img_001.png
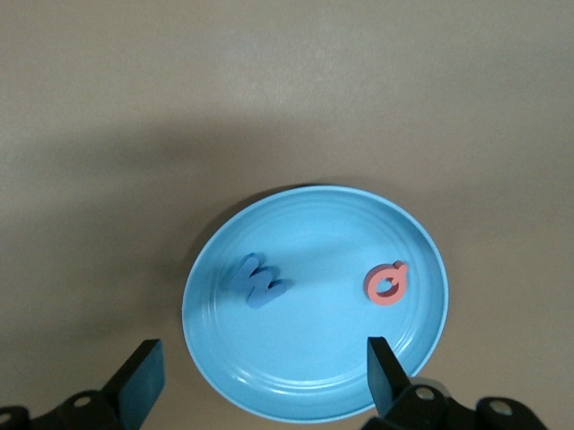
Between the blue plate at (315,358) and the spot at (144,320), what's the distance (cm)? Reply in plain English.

I get 14cm.

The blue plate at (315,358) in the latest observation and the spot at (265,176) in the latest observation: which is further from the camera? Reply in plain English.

the blue plate at (315,358) in the latest observation

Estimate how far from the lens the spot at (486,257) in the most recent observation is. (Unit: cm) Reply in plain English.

About 28cm.

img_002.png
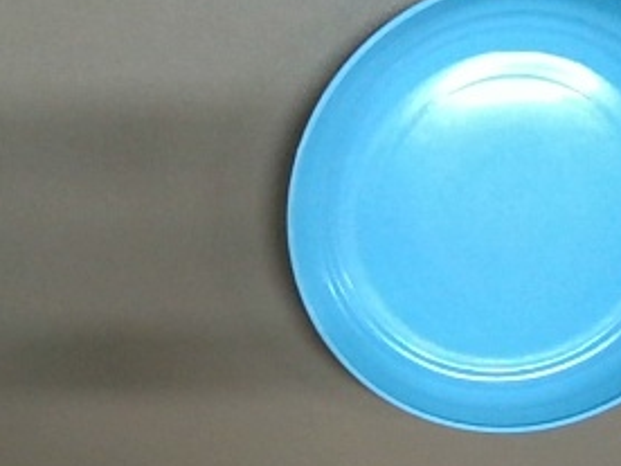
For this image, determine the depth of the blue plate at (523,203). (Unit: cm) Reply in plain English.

Close to 40cm.

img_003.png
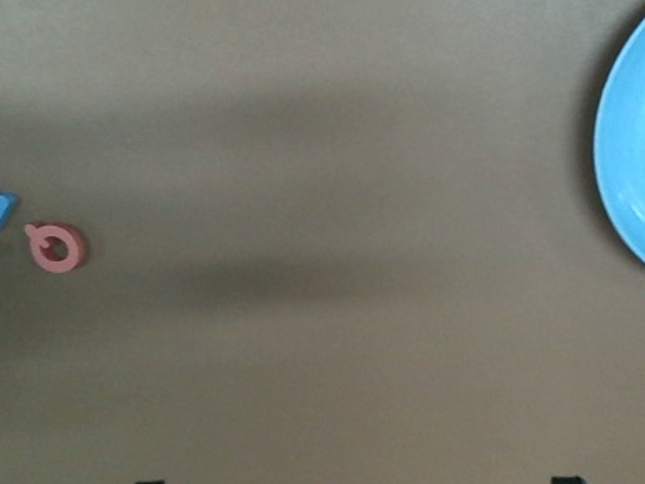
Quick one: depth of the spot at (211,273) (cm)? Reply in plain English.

It's roughly 44cm from the lens.

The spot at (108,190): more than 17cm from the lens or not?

yes

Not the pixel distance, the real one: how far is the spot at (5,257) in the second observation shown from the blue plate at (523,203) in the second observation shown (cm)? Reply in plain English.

Looks like 24cm.

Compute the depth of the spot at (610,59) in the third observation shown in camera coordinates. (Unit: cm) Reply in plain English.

Looks like 36cm.

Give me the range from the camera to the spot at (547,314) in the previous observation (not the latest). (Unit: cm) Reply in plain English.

Looks like 40cm.

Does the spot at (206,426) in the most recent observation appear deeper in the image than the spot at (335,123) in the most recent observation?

yes

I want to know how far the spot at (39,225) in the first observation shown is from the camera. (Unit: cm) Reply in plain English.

The depth is 24cm.

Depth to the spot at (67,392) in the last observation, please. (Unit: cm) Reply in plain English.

Roughly 49cm.

